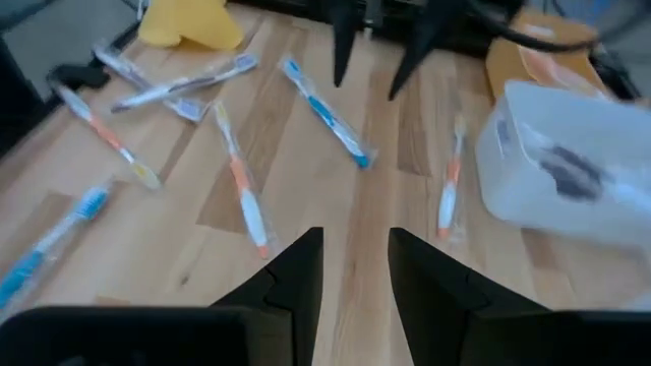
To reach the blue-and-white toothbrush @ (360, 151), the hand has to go right.
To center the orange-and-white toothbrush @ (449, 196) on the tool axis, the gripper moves 5 in to the right and 3 in down.
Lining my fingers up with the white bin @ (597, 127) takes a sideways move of 12 in to the right.
